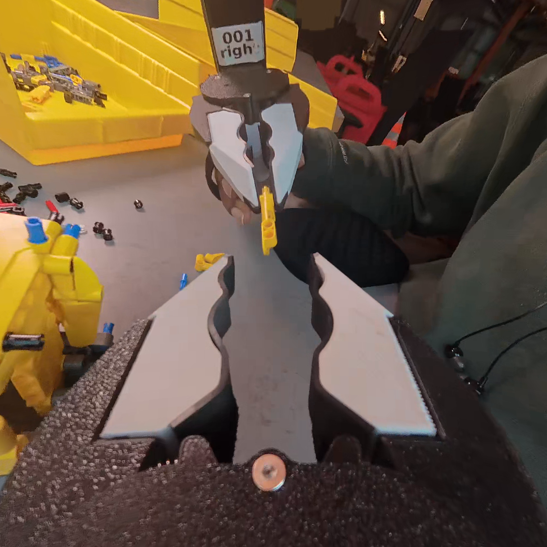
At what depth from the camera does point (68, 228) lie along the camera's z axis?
0.379 feet

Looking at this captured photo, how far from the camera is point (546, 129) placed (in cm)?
26.7

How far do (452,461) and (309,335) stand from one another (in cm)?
19.4

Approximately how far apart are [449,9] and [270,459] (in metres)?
6.536

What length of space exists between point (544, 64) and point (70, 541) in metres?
0.448

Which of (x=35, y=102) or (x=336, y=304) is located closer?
(x=336, y=304)

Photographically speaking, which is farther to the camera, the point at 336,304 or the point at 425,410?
the point at 336,304

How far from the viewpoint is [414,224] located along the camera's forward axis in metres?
0.396

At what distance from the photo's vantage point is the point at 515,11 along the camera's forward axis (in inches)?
172.76

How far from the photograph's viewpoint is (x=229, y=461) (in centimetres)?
15.8

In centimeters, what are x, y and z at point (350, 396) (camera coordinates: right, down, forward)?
(1.9, 3.0, 6.8)

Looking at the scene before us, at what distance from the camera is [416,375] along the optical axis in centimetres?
7.4

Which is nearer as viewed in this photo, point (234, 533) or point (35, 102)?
point (234, 533)

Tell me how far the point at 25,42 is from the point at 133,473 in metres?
0.622

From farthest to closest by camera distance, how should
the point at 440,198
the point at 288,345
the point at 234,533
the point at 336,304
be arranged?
the point at 440,198 → the point at 288,345 → the point at 336,304 → the point at 234,533

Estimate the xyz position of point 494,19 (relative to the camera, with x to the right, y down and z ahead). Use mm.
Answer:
(3309, -3753, 4484)

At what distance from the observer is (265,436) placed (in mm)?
175

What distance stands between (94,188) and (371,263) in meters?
0.300

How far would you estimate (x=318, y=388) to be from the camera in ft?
0.235

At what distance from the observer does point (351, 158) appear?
36.2 cm

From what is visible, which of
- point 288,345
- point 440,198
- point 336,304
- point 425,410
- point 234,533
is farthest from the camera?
point 440,198

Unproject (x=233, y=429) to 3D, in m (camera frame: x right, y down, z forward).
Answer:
(-0.024, 0.095, 0.170)

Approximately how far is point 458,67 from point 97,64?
5971mm
